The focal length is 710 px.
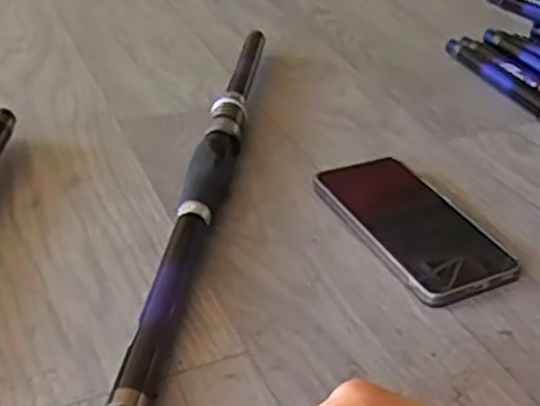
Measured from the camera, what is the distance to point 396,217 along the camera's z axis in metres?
0.49

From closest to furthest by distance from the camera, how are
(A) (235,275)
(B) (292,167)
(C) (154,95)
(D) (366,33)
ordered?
(A) (235,275), (B) (292,167), (C) (154,95), (D) (366,33)

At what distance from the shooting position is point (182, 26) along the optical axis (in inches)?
33.24

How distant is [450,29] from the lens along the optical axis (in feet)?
2.80

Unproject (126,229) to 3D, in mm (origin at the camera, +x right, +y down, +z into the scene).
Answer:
(-95, 19, 502)

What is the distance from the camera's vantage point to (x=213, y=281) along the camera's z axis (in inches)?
17.66

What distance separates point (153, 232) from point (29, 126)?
0.19m

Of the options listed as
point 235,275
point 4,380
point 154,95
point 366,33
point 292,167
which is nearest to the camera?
point 4,380

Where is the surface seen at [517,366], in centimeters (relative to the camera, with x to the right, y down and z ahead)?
(13.7, 9.0, 37.4)

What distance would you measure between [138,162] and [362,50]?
32.9 cm

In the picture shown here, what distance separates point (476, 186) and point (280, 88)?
0.24m

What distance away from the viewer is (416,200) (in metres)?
0.51

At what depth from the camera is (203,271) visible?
458mm

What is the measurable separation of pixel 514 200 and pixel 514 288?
0.382 ft

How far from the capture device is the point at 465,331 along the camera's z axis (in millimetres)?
403

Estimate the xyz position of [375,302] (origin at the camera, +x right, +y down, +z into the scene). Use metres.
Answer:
(0.064, 0.060, 0.428)

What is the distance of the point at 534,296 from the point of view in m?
0.43

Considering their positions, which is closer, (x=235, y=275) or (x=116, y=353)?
(x=116, y=353)

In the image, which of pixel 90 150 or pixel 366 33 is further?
pixel 366 33

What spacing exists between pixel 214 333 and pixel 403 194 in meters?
0.18

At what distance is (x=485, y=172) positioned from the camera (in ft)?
1.86

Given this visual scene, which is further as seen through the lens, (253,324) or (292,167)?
(292,167)

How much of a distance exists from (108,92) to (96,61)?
80 millimetres
